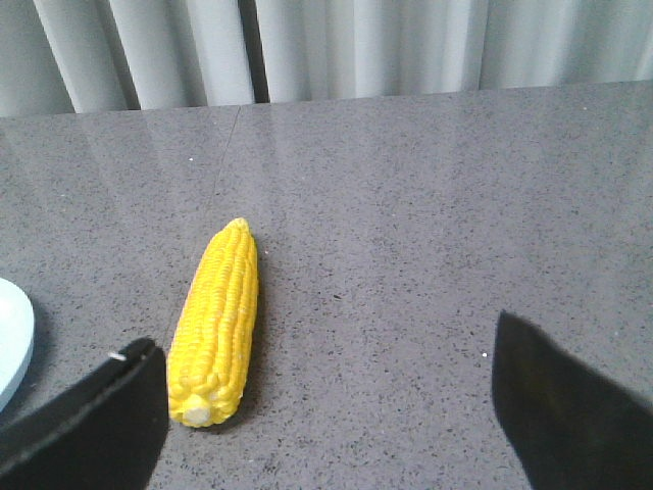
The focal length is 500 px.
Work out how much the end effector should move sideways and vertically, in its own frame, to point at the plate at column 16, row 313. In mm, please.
226 left, 112 down
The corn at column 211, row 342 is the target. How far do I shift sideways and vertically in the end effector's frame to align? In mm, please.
68 left, 90 down
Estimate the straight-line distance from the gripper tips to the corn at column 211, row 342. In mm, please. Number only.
189
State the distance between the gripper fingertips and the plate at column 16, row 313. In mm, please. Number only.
336
